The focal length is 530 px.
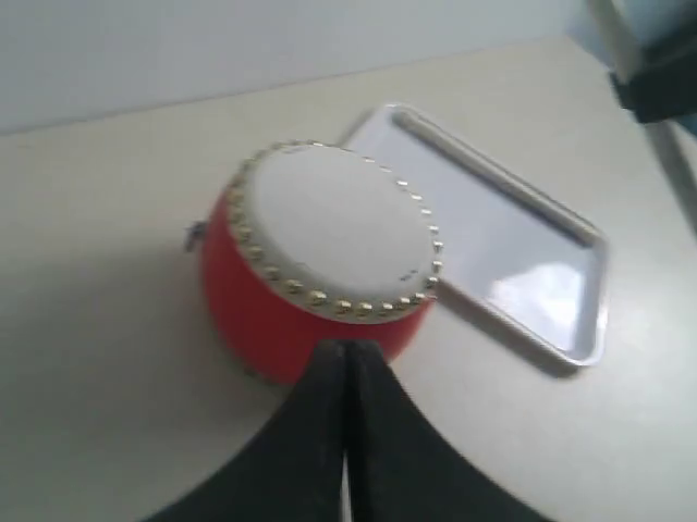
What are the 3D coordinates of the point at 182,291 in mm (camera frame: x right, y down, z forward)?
(-109, 37, 357)

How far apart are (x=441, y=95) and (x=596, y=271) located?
27.1 centimetres

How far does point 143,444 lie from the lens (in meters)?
0.292

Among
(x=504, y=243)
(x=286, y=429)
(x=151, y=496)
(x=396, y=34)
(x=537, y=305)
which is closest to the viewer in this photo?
(x=286, y=429)

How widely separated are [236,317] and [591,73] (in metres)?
0.770

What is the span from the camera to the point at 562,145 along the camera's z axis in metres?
0.669

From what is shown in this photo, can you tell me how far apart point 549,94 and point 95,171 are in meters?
0.602

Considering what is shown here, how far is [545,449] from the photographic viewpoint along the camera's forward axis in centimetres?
37.7

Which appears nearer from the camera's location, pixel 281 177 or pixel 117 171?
pixel 281 177

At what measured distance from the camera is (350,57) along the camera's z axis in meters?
0.589

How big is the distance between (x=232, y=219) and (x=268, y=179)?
1.24 inches

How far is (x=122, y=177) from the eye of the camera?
15.69 inches

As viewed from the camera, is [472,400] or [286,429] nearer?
[286,429]

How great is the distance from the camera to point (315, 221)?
0.942ft

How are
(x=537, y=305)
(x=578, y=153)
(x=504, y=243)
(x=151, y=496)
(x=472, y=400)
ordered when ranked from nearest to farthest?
(x=151, y=496)
(x=472, y=400)
(x=537, y=305)
(x=504, y=243)
(x=578, y=153)

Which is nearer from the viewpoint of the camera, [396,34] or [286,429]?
[286,429]

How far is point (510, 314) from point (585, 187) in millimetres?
255

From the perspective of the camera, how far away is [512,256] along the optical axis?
1.634ft

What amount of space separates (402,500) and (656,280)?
58.0 centimetres

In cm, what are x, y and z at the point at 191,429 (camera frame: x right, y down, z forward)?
(-8.8, 10.9, 30.5)

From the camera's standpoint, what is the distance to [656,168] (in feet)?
2.344

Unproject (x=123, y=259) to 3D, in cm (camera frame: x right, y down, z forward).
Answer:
(-14.8, 1.5, 35.7)

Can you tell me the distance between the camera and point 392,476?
0.223 feet
